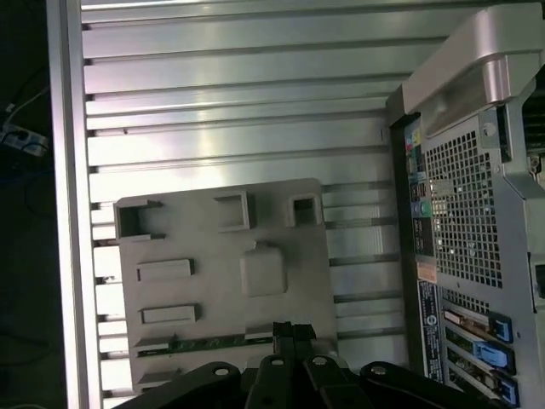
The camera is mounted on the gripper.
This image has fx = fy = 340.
(1) I'd like to know which is nearer the camera: pixel (x=45, y=120) or the grey tray at (x=298, y=282). Return JSON.
Solution: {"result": "grey tray at (x=298, y=282)"}
(2) I'd like to know which is nearer the camera: pixel (x=134, y=91) or pixel (x=20, y=111). Return JSON.
Solution: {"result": "pixel (x=134, y=91)"}
(3) I'd like to know which is nearer the camera: pixel (x=178, y=112) or pixel (x=32, y=252). Return JSON.
Solution: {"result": "pixel (x=178, y=112)"}
(4) I'd like to know which is nearer the camera: pixel (x=291, y=164) or pixel (x=283, y=284). Return JSON.
Solution: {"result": "pixel (x=283, y=284)"}
(5) Now find how far pixel (x=45, y=120) is from the grey tray at (x=298, y=282). (Unit: m) Return JSON.
Solution: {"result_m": 1.250}
(6) What's the straight distance from pixel (x=283, y=284) over to pixel (x=20, y=111)? (Unit: m) Return JSON.
Solution: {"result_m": 1.394}
(7) I'm wondering how far pixel (x=178, y=112) is from pixel (x=32, y=252). (Unit: m) Return JSON.
Solution: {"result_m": 1.121}
